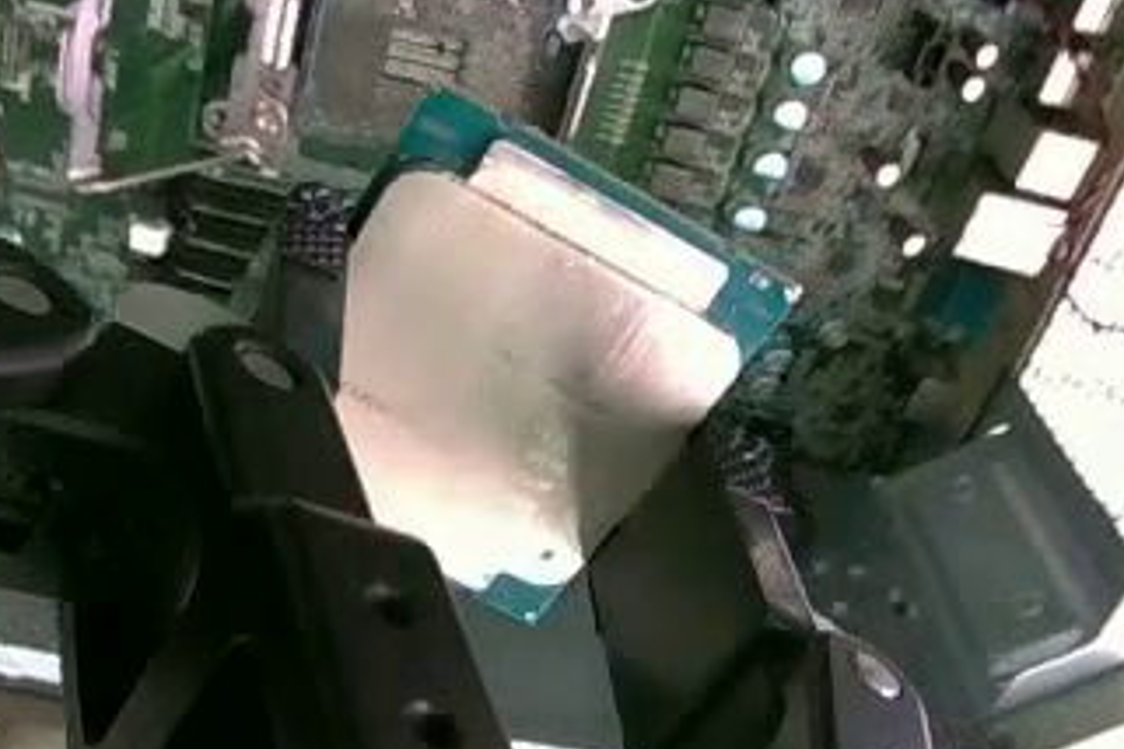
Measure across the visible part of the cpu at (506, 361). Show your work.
True size: about 3.9 cm
Edges: (349, 262), (665, 462)
Size in pixels = sqrt((665 - 349)^2 + (462 - 262)^2) = 374 px
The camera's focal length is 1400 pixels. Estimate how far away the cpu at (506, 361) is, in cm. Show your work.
Distance = focal length * true size / size in pixels = 1400 * 3.9 / 374 = 14.6 cm
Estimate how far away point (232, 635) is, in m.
0.089
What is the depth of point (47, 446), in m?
0.107
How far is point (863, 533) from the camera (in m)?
0.359
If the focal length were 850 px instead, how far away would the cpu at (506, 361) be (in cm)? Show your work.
Distance = focal length * true size / size in pixels = 850 * 3.9 / 374 = 8.9 cm
